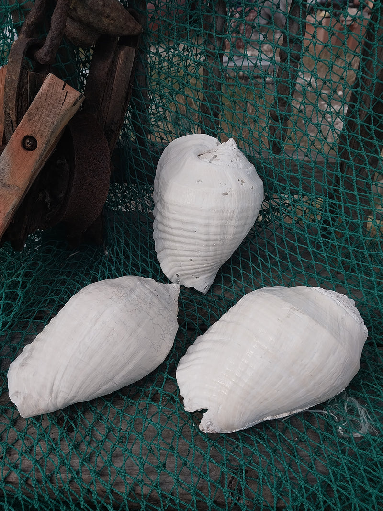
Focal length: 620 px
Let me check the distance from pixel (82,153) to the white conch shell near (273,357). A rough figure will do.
The vector from pixel (82,153) to the white conch shell near (273,357) has a length of 27 cm.
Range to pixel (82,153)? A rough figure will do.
Measured from the camera, pixel (82,153) is 62 cm away.
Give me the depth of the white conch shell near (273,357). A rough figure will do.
The camera depth at the white conch shell near (273,357) is 55 cm.
